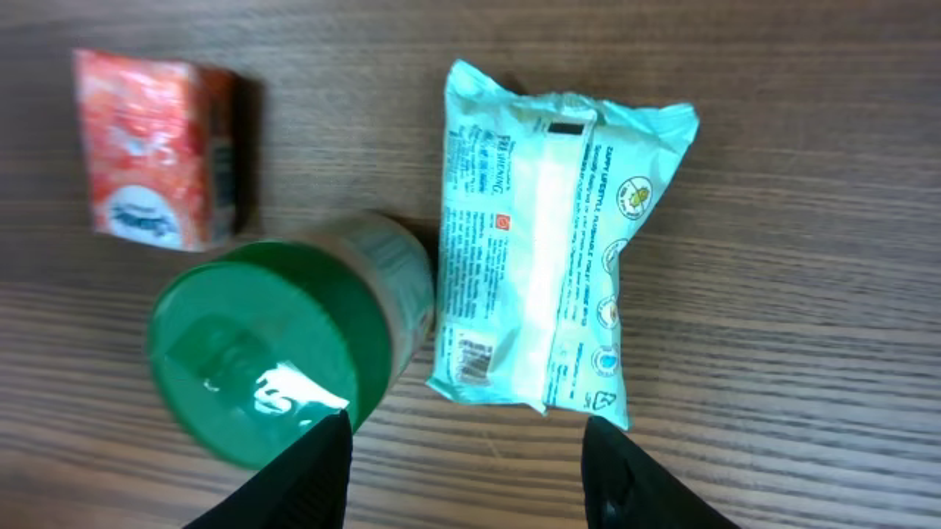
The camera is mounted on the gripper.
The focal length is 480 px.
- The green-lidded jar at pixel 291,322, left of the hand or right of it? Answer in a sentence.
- Horizontally, the green-lidded jar at pixel 291,322 is offset from the gripper to the left.
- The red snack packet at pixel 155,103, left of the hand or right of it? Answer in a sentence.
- Horizontally, the red snack packet at pixel 155,103 is offset from the gripper to the left.
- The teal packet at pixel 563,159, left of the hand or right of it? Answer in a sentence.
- Horizontally, the teal packet at pixel 563,159 is offset from the gripper to the right.
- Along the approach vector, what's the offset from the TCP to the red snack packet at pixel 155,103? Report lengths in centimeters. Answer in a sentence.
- In the pointing direction, the distance still to close between the jaws and the red snack packet at pixel 155,103 is 11.5 centimeters.
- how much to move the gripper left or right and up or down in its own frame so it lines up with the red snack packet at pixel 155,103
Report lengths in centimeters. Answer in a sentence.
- To center the red snack packet at pixel 155,103 on the tool axis, the gripper moves 11.8 centimeters left and 5.2 centimeters up.
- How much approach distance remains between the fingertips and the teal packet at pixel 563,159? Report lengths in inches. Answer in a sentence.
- The remaining forward travel before the fingers are even with the teal packet at pixel 563,159 is 2.9 inches.
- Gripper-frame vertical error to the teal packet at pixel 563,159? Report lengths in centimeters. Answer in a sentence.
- For the arm to point straight at the teal packet at pixel 563,159, its up/down shift in the tool frame is 4.0 centimeters up.
